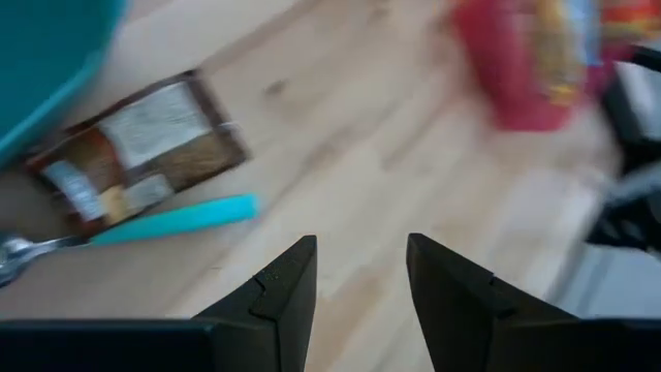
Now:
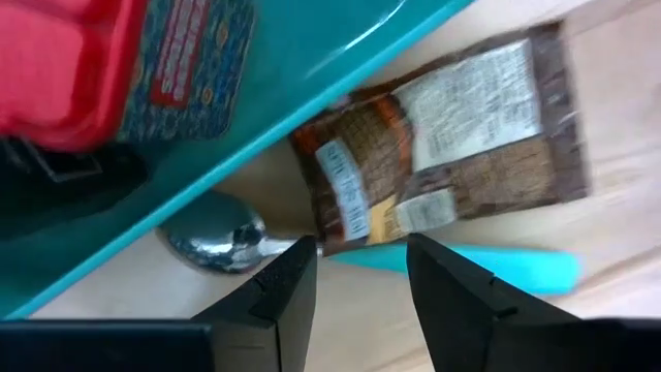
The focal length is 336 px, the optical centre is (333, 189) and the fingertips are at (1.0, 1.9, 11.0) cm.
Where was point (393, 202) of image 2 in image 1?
[119, 190]
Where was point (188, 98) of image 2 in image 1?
out of view
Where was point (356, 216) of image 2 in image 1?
[88, 203]
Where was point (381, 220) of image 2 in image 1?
[113, 203]
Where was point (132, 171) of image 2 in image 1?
out of view
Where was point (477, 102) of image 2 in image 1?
[158, 121]
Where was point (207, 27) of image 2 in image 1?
out of view
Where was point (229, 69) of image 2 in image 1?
out of view
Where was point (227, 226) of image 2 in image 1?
out of view
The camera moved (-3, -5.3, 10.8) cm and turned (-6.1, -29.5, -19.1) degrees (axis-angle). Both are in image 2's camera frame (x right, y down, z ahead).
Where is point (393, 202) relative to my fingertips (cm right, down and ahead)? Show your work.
Match in image 1: (119, 190)
Lens distortion: small
With the camera's turn undone = (119, 190) rotated by (6.1, 29.5, 19.1) degrees = (327, 123)
Shift in y = 123 - 202 = -79 px
Pixels from centre = 123 - 189 = -66 px
Depth = (focal length · move down - pixels from centre · move ahead) / shift = (336 · (-5.3) - (-66) · 10.8) / (-79) = (-1780.8 - (-712.8)) / (-79) = -1068 / (-79) = 13.5 cm
Right of the camera = (x - centre x) · depth / focal length = (393 - 333) · 13.5 / 336 = 2.4 cm
Down from the camera = (y - centre y) · depth / focal length = (202 - 189) · 13.5 / 336 = 0.5 cm
Offset = (right, down, depth) - fingertips = (2.4, 0.5, 13.5) - (1.0, 1.9, 11.0) = (1.4, -1.4, 2.5) cm
Between the fingers? no
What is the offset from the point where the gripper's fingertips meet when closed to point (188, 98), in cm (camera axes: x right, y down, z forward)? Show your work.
Match in image 1: out of view, so can't triangulate
Depth ≈ 10.0 cm
Right of the camera = (x - centre x) · depth / focal length = (188 - 333) · 10.0 / 336 = -4.3 cm
Down from the camera = (y - centre y) · depth / focal length = (98 - 189) · 10.0 / 336 = -2.7 cm
Offset = (right, down, depth) - fingertips = (-4.3, -2.7, 10.0) - (1.0, 1.9, 11.0) = (-5.3, -4.6, -1.0) cm
Between the fingers? no
